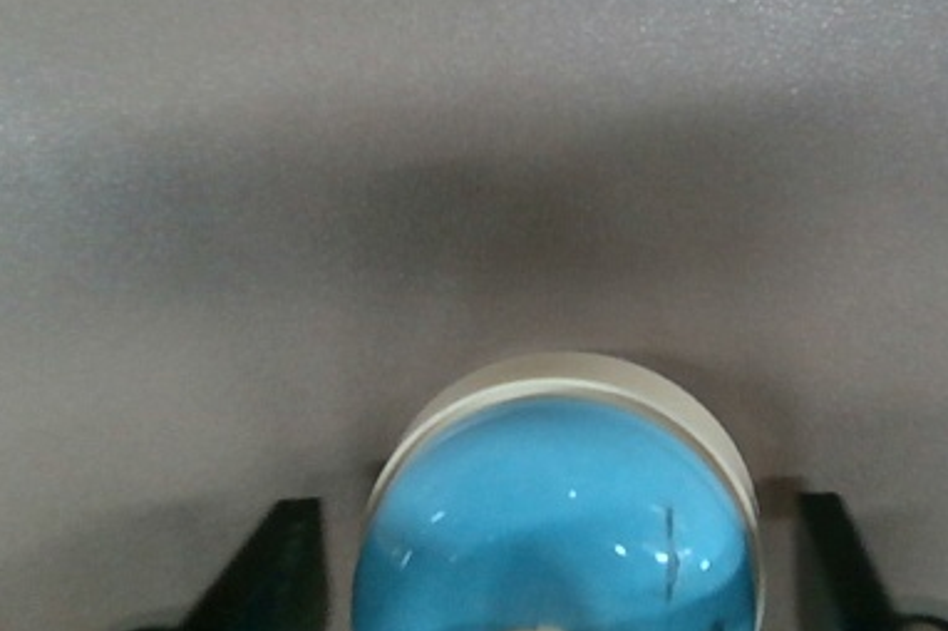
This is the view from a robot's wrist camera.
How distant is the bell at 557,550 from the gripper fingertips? About 4.5 cm
